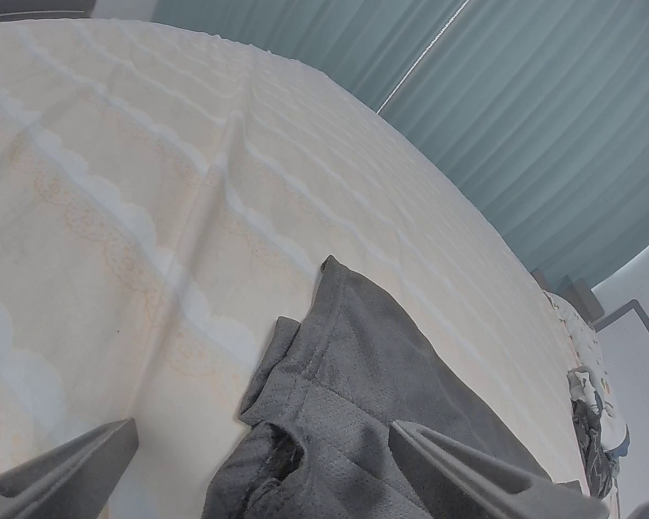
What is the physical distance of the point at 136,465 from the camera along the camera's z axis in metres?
0.06

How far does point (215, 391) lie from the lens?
0.09m

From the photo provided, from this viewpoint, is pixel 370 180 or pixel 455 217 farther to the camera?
pixel 455 217

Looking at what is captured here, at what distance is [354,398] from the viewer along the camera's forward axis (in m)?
0.12

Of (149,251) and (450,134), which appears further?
(450,134)

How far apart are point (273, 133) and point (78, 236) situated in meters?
0.23

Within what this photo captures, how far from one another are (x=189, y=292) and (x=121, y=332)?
3.4 centimetres

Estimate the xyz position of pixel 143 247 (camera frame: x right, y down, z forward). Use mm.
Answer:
(-79, -7, 107)

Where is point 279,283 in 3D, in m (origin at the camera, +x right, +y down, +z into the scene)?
(-0.023, 0.012, 0.145)

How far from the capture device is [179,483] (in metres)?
0.06

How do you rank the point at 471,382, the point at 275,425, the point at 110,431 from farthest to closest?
the point at 471,382, the point at 275,425, the point at 110,431

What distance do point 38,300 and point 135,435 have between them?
58 mm

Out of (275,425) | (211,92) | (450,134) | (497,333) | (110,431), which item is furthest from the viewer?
(450,134)

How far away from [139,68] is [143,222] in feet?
0.79

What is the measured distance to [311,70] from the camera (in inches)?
39.40

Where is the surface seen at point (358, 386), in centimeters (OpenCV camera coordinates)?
(1.7, 5.7, 12.1)

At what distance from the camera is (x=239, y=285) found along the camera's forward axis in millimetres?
127

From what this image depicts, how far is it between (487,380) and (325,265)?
214 millimetres

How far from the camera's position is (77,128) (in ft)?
0.40

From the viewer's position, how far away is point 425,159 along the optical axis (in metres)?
1.09

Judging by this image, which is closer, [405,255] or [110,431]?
[110,431]

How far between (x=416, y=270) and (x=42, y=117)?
330mm

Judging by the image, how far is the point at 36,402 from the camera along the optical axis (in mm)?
46
